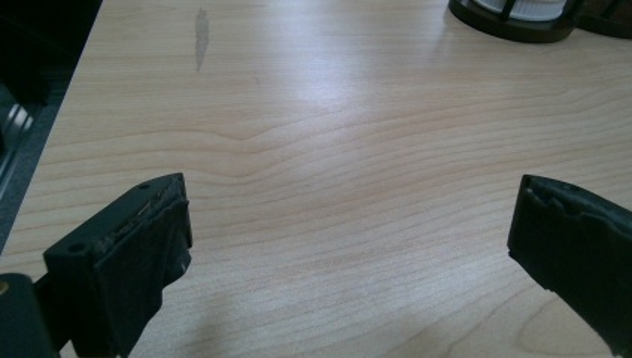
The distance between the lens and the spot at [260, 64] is 211 millimeters.
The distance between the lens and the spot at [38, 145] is 1028 millimeters.
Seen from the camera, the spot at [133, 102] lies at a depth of 178 millimeters.
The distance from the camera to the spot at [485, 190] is 155 millimeters.
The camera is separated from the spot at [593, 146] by 182 millimeters.
